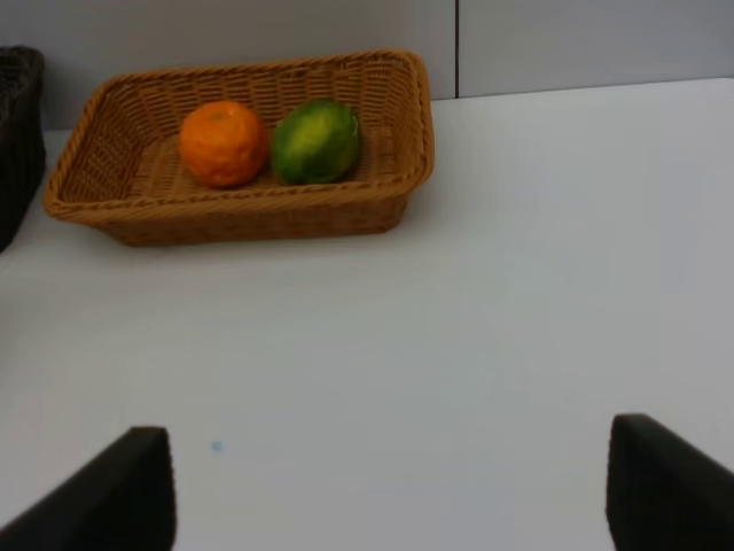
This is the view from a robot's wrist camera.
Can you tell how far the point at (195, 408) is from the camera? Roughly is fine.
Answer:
~45 cm
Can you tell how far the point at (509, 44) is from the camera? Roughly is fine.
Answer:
~62 cm
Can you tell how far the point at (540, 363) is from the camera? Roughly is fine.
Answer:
~45 cm
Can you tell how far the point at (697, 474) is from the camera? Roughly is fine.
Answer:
~9 cm
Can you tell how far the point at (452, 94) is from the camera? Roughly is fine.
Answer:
~66 cm
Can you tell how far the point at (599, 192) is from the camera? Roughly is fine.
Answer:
~55 cm
